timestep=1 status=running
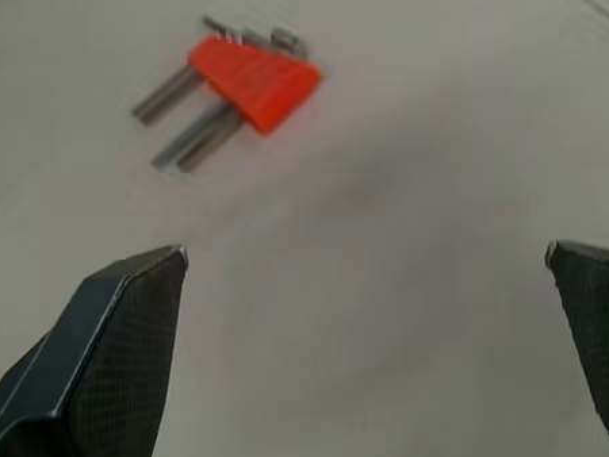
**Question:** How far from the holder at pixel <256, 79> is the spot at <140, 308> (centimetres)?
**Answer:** 13.8 cm.

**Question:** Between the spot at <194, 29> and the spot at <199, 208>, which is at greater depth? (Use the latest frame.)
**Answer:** The spot at <194, 29>.

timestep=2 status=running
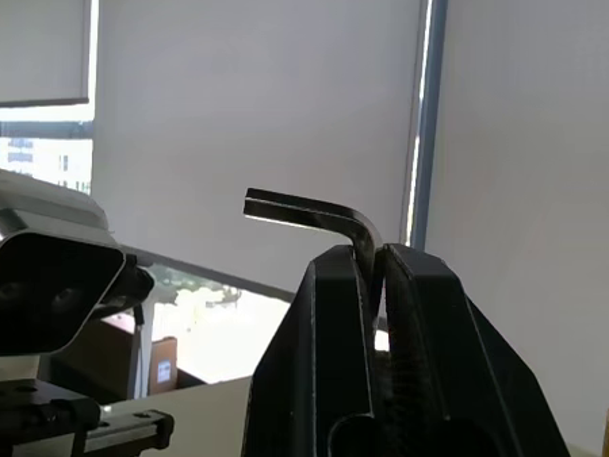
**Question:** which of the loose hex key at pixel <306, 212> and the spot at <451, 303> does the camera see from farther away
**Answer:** The loose hex key at pixel <306, 212>.

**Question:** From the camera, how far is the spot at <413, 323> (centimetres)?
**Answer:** 7.1 cm.

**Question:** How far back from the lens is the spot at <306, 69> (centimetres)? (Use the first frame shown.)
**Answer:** 19.8 cm.

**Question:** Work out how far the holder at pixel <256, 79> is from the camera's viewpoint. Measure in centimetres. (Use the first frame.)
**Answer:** 19.7 cm.

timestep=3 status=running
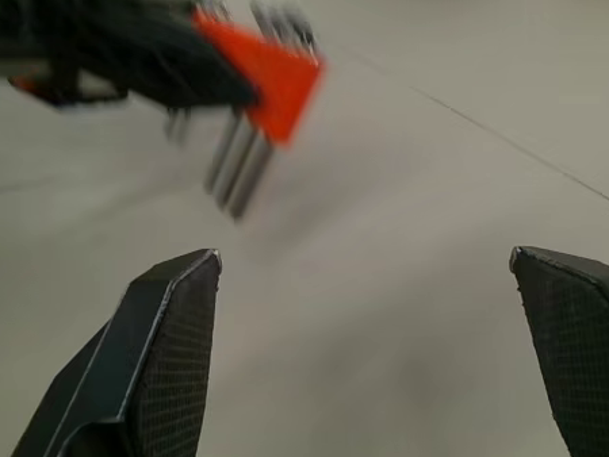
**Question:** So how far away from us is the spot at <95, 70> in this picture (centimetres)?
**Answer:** 20.2 cm.

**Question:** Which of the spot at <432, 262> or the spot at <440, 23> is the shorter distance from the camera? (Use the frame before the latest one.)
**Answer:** The spot at <432, 262>.

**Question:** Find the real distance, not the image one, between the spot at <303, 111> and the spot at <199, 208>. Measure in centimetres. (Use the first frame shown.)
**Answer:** 5.3 cm.

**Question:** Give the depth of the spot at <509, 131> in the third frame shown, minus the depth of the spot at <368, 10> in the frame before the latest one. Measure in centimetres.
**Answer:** -54.0 cm.

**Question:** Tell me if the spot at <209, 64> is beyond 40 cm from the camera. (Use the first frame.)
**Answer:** No.

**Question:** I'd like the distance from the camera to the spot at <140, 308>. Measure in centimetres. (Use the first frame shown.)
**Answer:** 7.6 cm.

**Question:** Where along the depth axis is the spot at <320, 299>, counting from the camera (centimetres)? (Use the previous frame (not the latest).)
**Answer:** 7.3 cm.

